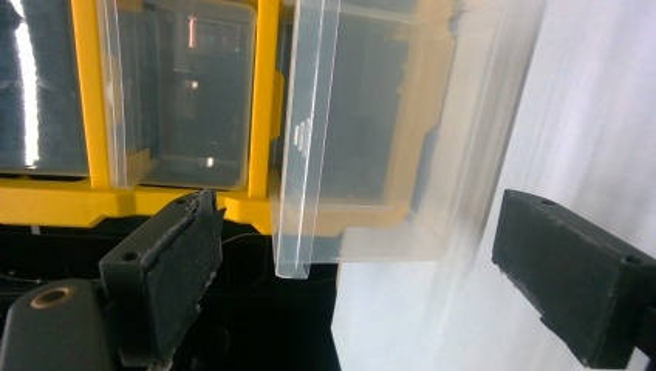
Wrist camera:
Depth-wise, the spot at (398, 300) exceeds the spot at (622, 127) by 16.5 cm.
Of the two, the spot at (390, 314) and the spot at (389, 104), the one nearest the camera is the spot at (389, 104).
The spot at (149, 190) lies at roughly 21.0 cm from the camera.
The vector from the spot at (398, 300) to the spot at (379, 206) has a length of 9.4 cm.
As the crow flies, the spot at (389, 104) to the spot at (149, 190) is 16.2 cm.
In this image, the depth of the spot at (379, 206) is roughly 22.9 cm.
